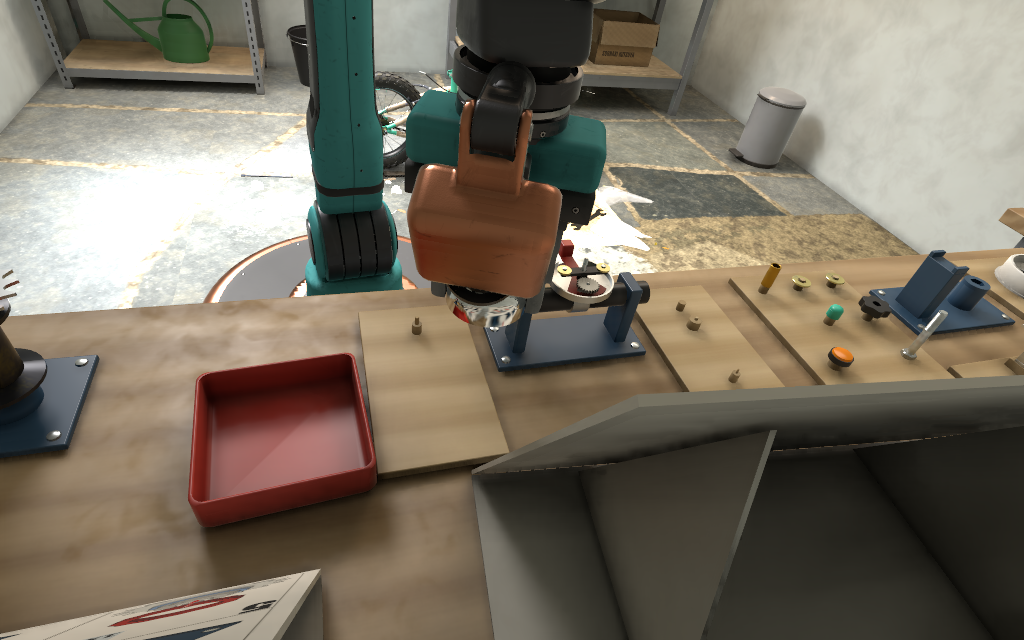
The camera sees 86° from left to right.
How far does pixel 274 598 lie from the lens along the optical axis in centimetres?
24.3

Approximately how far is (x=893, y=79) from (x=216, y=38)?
3540 mm

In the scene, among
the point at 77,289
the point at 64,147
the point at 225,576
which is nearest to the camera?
the point at 225,576

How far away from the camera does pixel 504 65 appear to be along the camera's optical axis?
25.9 centimetres

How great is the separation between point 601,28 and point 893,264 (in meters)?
2.947

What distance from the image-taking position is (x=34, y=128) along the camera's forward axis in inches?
93.72

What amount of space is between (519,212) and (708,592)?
0.193 m

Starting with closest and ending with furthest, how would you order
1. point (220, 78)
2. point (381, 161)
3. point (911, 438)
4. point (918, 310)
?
point (911, 438) → point (918, 310) → point (381, 161) → point (220, 78)

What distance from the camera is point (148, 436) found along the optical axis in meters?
0.405

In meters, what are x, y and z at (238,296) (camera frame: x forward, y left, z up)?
(1.124, 0.554, 0.048)

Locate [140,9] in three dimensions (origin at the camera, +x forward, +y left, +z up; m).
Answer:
(2.938, 1.967, 1.644)

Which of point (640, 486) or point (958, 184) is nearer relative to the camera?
point (640, 486)

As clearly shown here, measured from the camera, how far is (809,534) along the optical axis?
414 millimetres

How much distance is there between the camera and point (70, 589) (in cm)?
32.4

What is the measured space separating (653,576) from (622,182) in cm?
262.1

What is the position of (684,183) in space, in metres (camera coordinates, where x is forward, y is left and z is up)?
(2.836, -0.882, 0.698)

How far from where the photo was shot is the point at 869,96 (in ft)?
9.104

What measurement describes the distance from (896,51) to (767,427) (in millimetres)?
3228

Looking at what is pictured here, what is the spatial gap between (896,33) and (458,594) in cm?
330.0

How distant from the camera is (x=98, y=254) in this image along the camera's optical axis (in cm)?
182.8

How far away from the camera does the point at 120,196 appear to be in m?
2.090

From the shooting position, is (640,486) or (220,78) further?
(220,78)

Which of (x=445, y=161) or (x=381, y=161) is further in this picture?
(x=381, y=161)
